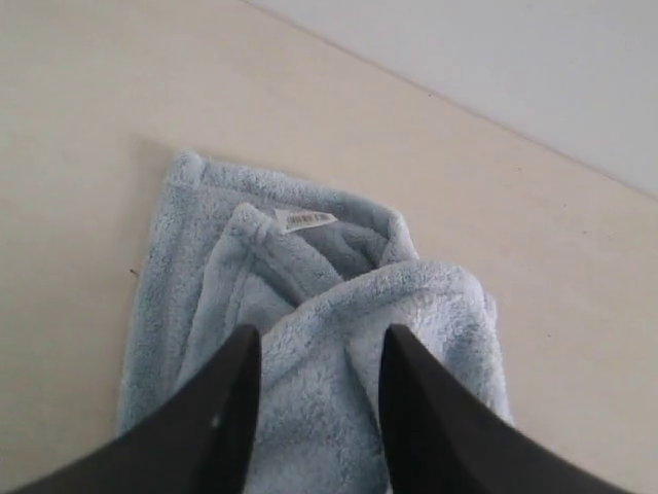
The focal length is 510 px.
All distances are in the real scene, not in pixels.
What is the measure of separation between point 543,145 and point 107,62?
31.4 cm

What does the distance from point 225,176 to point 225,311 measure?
3.58 inches

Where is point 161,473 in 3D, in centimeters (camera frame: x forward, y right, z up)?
(6.1, -2.0, -3.0)

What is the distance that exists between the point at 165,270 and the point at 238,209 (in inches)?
1.92

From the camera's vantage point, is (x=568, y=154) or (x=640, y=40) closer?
(x=640, y=40)

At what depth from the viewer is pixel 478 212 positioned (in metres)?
0.337

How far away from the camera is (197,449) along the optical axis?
6.8 centimetres

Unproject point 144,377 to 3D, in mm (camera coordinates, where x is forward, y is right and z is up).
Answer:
(226, -81, -67)

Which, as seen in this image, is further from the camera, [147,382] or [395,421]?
[147,382]

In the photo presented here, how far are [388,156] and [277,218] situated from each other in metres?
0.099

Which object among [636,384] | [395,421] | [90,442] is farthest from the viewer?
[636,384]

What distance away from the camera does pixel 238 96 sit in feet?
1.095

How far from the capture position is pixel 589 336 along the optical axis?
30.9 centimetres

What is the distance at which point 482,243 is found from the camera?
1.065 feet

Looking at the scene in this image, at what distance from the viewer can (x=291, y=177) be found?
12.24 inches

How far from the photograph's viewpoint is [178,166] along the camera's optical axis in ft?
0.962

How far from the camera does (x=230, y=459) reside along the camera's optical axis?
0.264 feet
